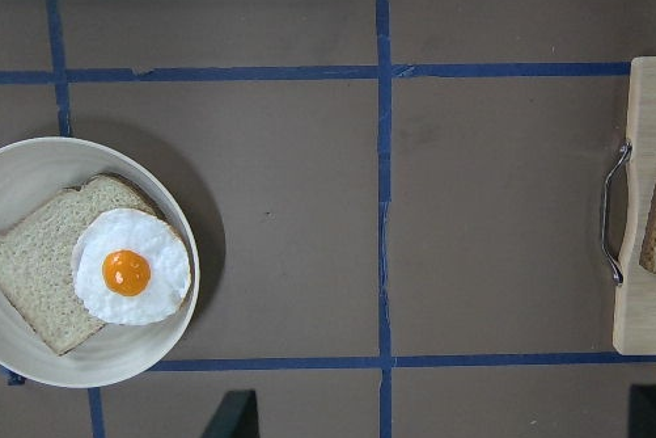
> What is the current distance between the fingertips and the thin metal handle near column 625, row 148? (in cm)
36.2cm
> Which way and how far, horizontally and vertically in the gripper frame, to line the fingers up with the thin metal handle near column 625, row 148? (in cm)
right by 16.5cm and up by 4.8cm
